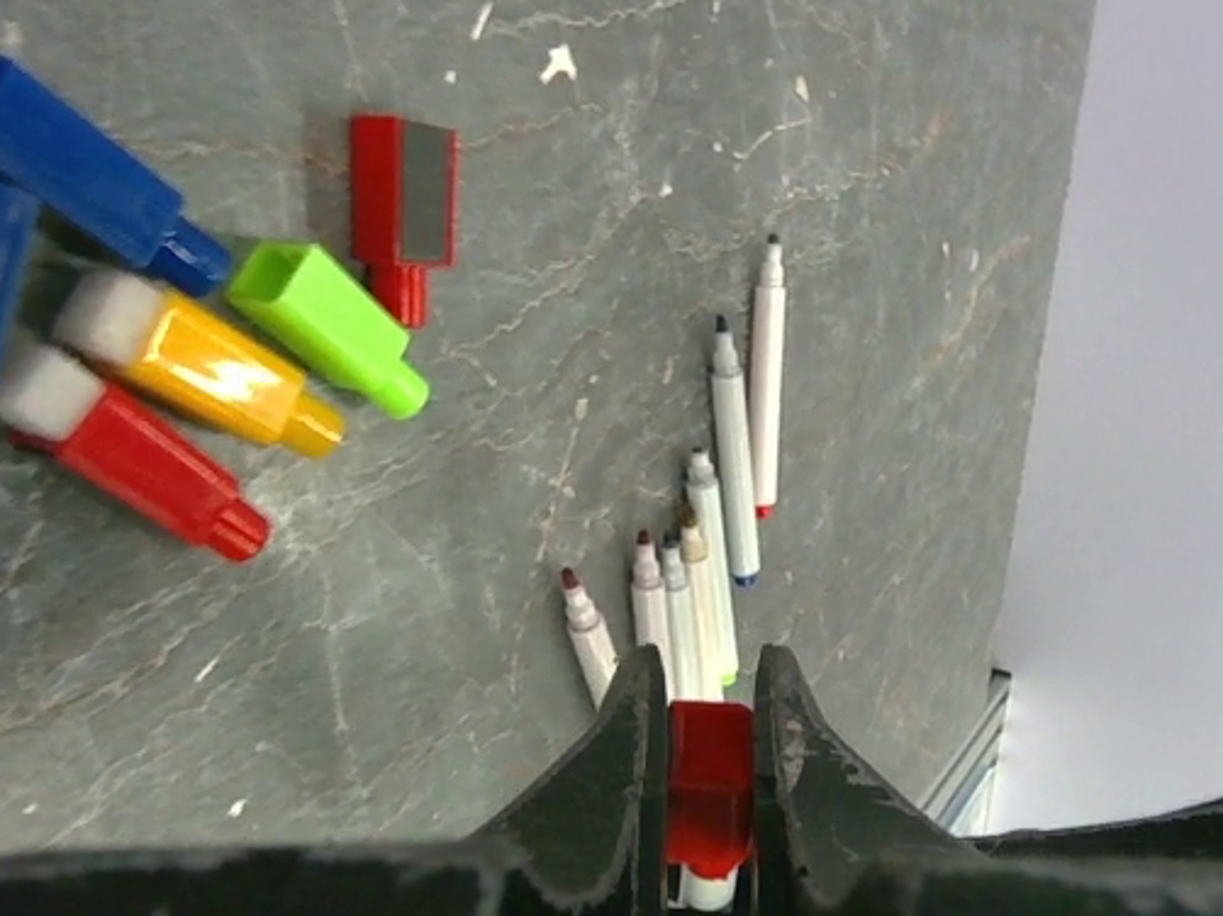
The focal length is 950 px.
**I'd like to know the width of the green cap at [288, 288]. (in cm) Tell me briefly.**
Around 1.5 cm across.

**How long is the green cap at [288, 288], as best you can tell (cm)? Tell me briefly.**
Around 3.6 cm, longest side.

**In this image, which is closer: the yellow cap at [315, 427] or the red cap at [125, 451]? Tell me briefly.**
The red cap is closer.

